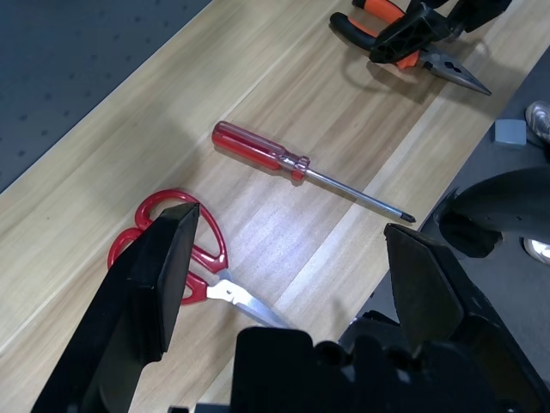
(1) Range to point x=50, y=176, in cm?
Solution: 30.5
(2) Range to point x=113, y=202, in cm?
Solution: 29.5
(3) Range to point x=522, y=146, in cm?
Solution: 83.4
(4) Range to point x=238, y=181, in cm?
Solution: 28.8
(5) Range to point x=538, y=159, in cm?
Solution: 82.0
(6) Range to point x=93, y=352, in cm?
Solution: 6.4
